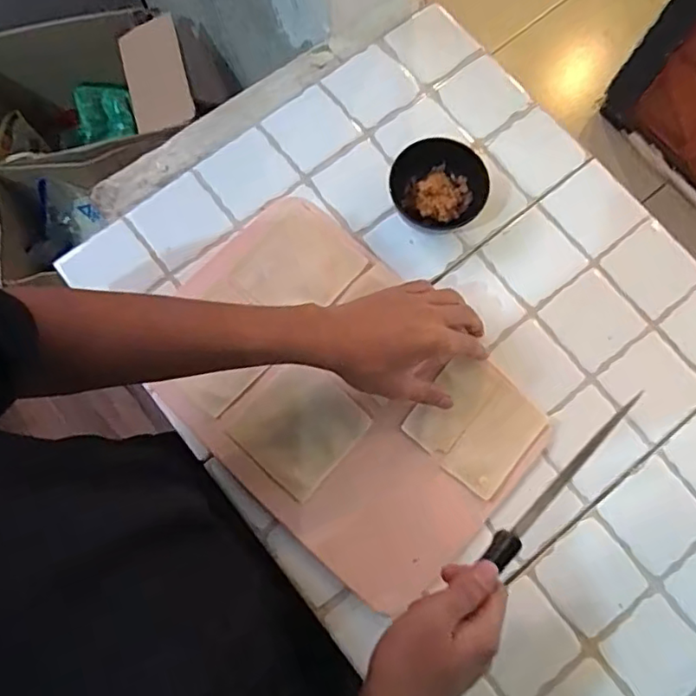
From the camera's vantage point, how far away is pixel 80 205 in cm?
91.3

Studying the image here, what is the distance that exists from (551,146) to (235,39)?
1.796ft

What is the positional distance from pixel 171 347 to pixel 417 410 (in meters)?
0.228

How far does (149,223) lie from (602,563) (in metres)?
0.532

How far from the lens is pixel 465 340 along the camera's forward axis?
485 millimetres

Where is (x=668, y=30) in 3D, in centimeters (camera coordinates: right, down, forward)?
(72.5, -71.8, 132.9)

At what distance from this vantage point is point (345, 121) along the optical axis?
0.608 metres

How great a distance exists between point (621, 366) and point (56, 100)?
41.53 inches

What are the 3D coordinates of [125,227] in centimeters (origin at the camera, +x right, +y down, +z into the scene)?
(-21.9, -11.9, 57.5)

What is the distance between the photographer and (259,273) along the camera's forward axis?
1.809ft

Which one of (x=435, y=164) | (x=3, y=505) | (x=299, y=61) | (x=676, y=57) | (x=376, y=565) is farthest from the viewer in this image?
(x=676, y=57)

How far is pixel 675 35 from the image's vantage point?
133.9cm

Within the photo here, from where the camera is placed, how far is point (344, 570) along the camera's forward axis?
0.504 m

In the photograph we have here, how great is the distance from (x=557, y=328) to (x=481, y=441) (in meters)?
0.136

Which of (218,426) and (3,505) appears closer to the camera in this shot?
(3,505)

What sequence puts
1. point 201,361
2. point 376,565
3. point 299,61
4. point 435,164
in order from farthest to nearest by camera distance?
point 299,61 → point 435,164 → point 376,565 → point 201,361

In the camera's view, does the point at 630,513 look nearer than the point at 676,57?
Yes

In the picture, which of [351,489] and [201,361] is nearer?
[201,361]

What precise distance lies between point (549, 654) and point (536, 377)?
0.241 meters

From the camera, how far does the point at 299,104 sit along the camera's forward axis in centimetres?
61.5

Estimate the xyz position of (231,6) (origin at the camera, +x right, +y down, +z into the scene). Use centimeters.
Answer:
(-16.4, -48.2, 82.3)

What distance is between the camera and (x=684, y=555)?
0.518m

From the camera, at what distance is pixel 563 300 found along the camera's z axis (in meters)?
0.570
